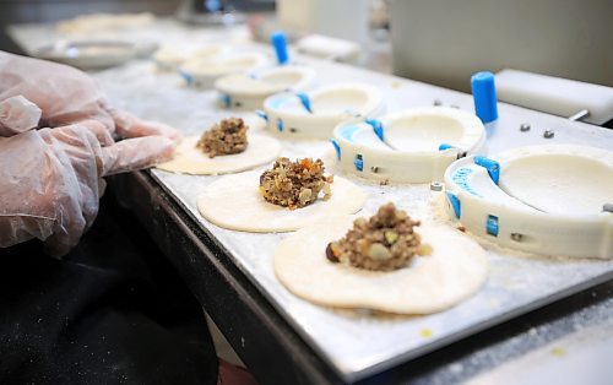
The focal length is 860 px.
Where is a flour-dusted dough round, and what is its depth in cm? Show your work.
Location: (375, 286)
Edges: (275, 266), (486, 276)
Apparent size = √((486 − 275)² + (276 − 266)²) = 211 px
Real size ≈ 13.0 cm
Distance = focal length × real size / apparent size = 860 × 13.0 / 211 = 53.0 cm
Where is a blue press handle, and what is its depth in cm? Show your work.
Location: (484, 96)
Edges: (481, 72), (488, 121)
Apparent size = √((488 − 481)² + (121 − 72)²) = 49 px
Real size ≈ 4.3 cm
Distance = focal length × real size / apparent size = 860 × 4.3 / 49 = 75.5 cm
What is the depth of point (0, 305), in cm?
64.5
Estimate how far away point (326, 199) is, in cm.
64.0
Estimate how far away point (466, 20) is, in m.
0.879
